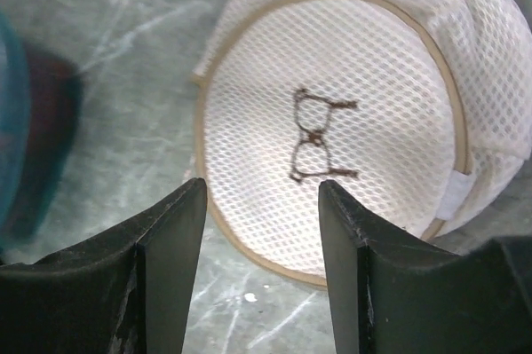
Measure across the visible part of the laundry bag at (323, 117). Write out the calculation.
Real size ~ 19.8 cm
Edges: (200, 170), (529, 31)
Size in pixels = sqrt((529 - 200)**2 + (170 - 31)**2) = 357 px
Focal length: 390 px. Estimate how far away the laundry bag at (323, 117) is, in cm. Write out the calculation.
Distance = focal length * real size / size in pixels = 390 * 19.8 / 357 = 21.6 cm
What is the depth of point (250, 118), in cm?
23.9
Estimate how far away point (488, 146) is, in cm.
19.2
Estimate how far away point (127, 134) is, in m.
0.323
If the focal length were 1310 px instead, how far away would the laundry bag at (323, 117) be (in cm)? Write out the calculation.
Distance = focal length * real size / size in pixels = 1310 * 19.8 / 357 = 72.7 cm
